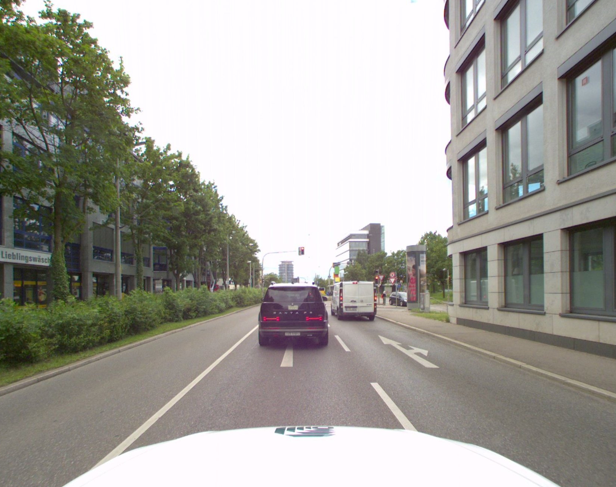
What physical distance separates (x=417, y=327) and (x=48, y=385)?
36.0 feet

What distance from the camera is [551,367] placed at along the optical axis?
635cm

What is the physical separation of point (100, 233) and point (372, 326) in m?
23.9

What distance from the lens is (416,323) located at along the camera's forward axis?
47.1 feet

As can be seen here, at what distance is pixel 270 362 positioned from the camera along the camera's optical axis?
287 inches

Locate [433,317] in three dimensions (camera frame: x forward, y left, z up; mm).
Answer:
(17117, -5958, -3533)

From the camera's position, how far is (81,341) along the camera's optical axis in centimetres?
848

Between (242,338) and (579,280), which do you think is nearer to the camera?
(579,280)

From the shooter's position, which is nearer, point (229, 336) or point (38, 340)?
point (38, 340)

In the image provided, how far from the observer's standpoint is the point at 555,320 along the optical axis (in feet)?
28.6

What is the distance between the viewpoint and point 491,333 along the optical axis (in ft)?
35.1

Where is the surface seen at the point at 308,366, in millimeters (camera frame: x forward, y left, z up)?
(6910, -6, -2405)

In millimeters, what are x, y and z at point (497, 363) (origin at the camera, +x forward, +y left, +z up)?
(7171, -3822, -2413)

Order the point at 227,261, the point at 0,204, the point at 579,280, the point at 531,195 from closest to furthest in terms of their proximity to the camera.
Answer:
the point at 579,280 → the point at 531,195 → the point at 0,204 → the point at 227,261

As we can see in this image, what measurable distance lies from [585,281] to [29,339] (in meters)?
12.1

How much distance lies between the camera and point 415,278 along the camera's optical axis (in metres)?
26.9

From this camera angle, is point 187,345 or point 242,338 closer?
point 187,345

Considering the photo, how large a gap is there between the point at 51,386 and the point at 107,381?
0.92 meters

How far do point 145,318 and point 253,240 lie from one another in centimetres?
6238

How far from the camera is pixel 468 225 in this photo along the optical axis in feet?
44.2

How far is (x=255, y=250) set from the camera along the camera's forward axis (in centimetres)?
6323

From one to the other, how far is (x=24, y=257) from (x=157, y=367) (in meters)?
17.9

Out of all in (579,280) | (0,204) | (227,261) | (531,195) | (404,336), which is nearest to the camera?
(579,280)
